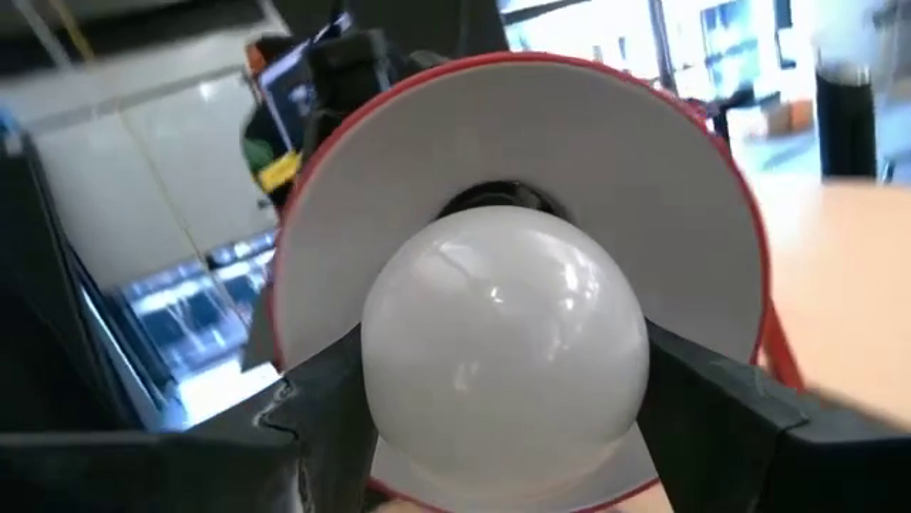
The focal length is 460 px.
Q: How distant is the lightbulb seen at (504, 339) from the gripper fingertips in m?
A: Close to 0.031 meters.
